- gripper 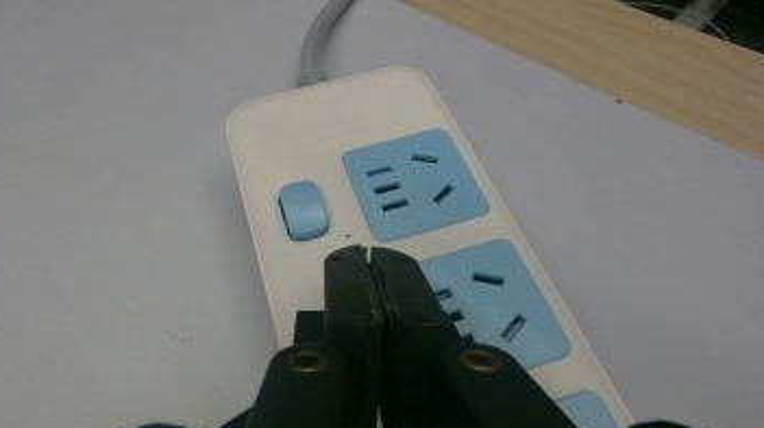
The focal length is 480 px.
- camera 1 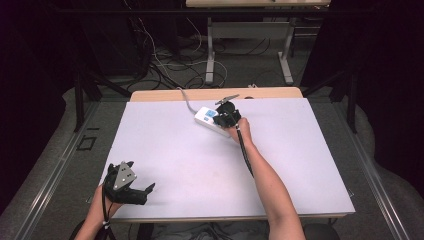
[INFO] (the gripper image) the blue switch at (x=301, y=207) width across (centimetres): 1.2
